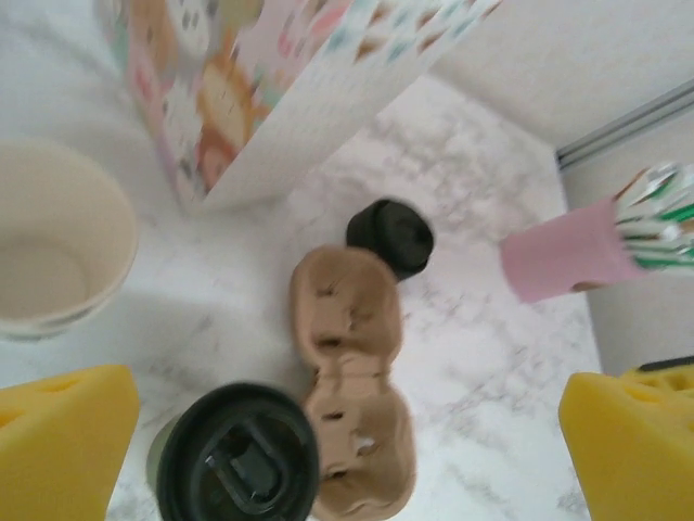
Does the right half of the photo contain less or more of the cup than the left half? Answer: Less
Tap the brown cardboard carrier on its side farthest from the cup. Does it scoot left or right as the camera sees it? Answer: Left
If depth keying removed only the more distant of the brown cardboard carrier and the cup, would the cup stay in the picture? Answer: Yes
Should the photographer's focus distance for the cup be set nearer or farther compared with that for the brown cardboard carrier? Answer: Nearer
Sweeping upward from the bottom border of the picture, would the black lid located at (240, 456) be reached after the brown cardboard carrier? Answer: No
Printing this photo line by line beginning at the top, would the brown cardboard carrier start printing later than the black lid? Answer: No
